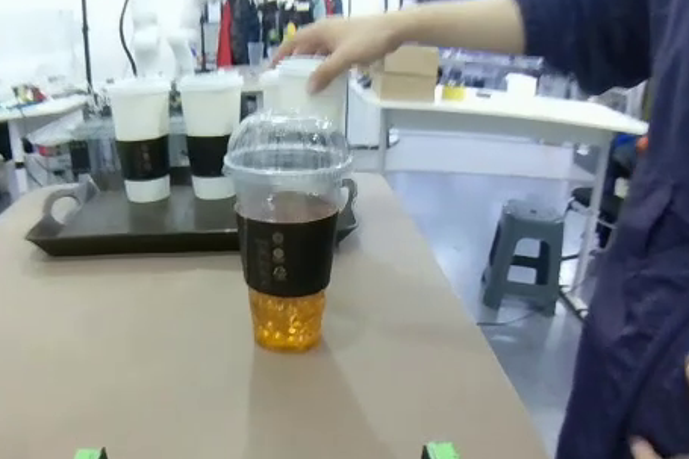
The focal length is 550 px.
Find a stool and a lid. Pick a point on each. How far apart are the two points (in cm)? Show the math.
Stool: pixel (526, 220), depth ≈ 206.5 cm
Lid: pixel (274, 144), depth ≈ 35.1 cm
Gap across the image ≈ 105.6 cm
Depth gap = 206.5 - 35.1 = 171.4 cm
Total distance = sqrt(gap across the image^2 + depth gap^2) = sqrt(105.6^2 + 171.4^2) = 201.3 cm
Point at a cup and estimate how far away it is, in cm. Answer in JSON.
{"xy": [140, 100], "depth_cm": 67.4}
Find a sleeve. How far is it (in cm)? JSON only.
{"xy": [586, 15], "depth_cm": 37.5}
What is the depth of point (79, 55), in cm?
237.1
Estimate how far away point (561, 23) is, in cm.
39.4
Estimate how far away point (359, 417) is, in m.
0.359
